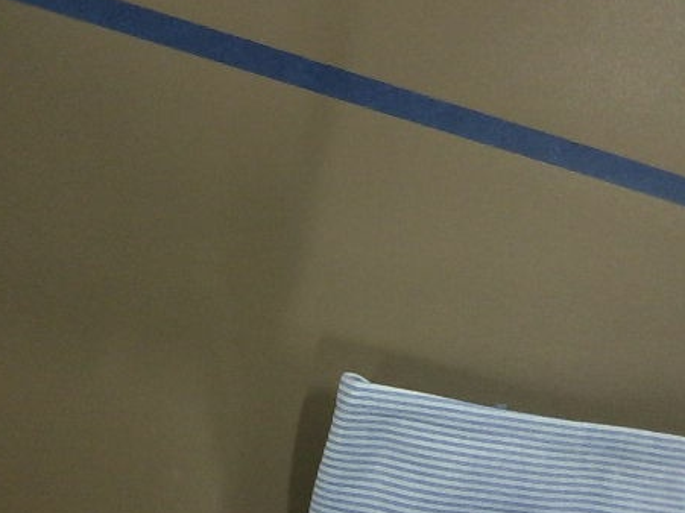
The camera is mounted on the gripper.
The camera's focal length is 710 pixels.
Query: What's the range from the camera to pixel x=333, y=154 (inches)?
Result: About 9.1 inches from the camera.
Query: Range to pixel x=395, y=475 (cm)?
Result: 22.2 centimeters from the camera.
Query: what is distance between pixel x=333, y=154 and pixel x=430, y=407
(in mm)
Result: 87 millimeters or so.
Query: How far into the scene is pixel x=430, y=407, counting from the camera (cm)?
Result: Pixel x=430, y=407 sits about 22.3 centimeters away.
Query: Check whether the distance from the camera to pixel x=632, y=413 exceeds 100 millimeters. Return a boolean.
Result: True
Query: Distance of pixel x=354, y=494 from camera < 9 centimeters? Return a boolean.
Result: False
